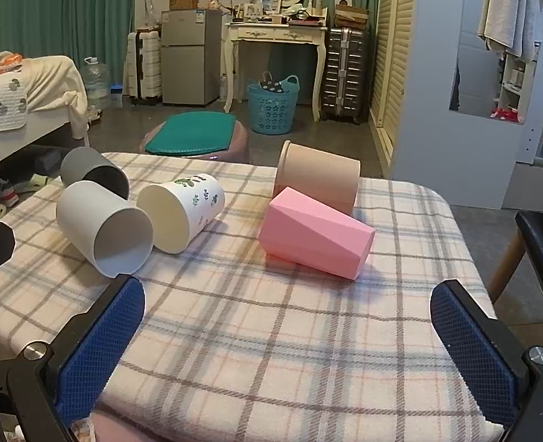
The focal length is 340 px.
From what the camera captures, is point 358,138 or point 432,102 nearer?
point 432,102

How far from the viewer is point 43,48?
266.6 centimetres

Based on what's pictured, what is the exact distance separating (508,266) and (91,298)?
0.699 meters

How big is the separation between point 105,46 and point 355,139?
8.982ft

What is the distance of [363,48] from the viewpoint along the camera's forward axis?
7.138 ft

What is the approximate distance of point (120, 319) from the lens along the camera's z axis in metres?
0.094

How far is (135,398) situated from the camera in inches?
8.11

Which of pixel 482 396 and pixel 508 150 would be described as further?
pixel 508 150

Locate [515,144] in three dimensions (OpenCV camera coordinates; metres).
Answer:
(1.102, -0.317, 1.247)

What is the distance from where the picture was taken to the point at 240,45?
2548 mm

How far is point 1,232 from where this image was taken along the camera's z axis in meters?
0.124

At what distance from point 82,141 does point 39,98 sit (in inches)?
17.54

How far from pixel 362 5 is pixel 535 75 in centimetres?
172.3

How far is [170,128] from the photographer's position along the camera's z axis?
0.815 meters

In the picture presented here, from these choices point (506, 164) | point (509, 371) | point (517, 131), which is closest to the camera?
point (509, 371)

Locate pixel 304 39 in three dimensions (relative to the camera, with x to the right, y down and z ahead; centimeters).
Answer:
(22.5, -128.4, 220.4)

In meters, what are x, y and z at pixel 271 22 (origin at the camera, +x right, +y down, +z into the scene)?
(-0.016, -1.454, 2.239)

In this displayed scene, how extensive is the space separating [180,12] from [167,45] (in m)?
0.294

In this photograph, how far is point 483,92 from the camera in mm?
1202

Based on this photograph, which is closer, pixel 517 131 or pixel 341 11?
pixel 517 131

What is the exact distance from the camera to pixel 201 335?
0.261m

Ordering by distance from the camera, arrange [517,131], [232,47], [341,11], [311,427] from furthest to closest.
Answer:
[232,47]
[341,11]
[517,131]
[311,427]

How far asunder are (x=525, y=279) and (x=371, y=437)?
121.6 cm
